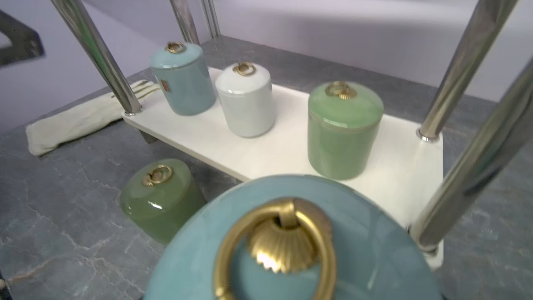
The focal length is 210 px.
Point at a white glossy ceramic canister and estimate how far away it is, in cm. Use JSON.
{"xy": [242, 84], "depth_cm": 26.2}
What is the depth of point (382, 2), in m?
0.497
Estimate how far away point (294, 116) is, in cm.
34.7
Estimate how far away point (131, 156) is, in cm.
38.0
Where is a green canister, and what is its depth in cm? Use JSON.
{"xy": [346, 108], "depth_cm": 20.6}
